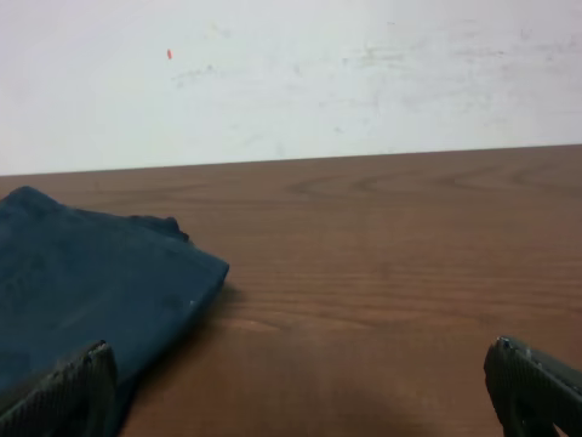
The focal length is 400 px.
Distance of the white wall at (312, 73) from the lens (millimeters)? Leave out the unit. 550
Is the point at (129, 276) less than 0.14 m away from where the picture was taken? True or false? false
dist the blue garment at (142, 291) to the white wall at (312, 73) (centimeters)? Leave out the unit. 40
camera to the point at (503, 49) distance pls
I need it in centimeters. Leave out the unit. 52
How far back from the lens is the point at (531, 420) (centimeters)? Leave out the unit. 8
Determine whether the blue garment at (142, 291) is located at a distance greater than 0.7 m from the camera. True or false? false
